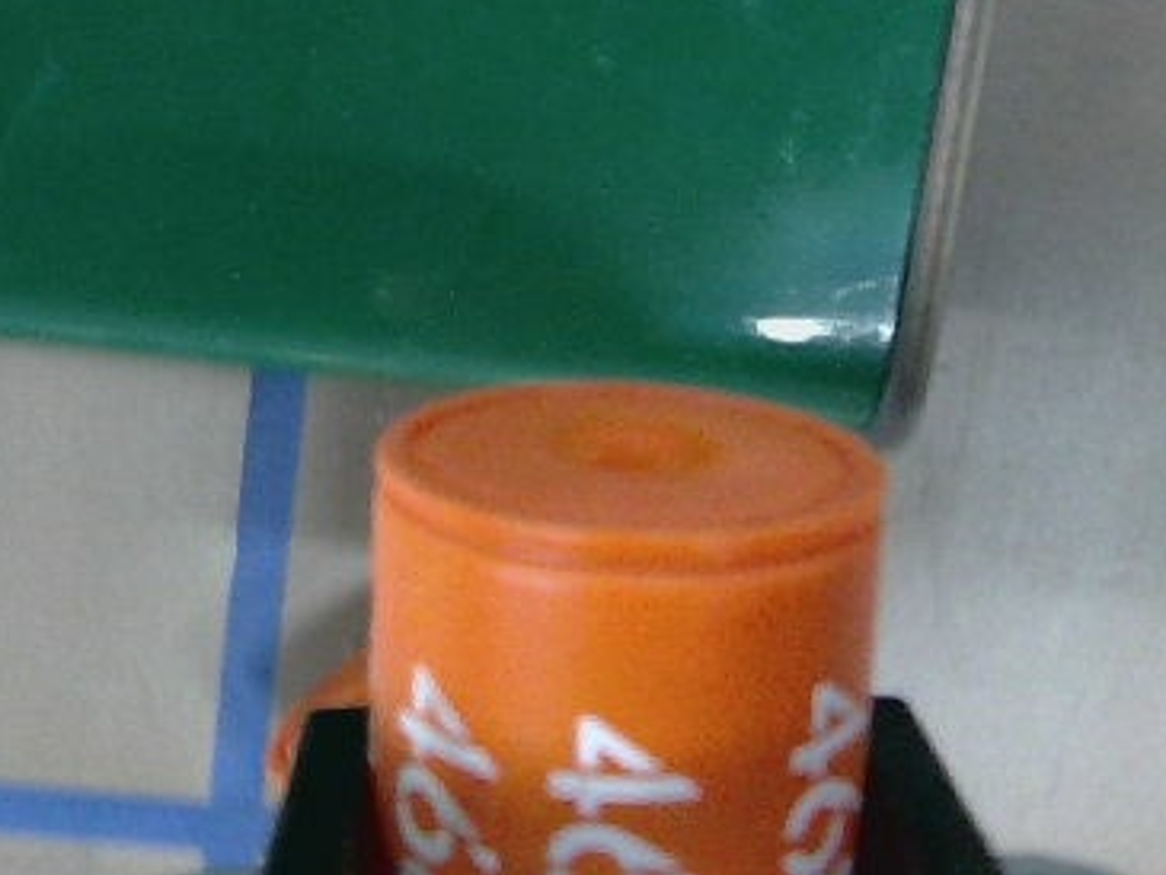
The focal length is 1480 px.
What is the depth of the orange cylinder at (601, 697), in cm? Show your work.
Actual size ~ 4.4 cm
Opposite edges: (371, 688), (866, 708)
Size in pixels = sqrt((866 - 371)**2 + (708 - 688)**2) = 495 px
Depth = focal length * actual size / size in pixels = 1480 * 4.4 / 495 = 13.2 cm
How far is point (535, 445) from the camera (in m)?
0.142
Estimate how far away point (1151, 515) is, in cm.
28.7
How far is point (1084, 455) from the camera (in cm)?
28.4
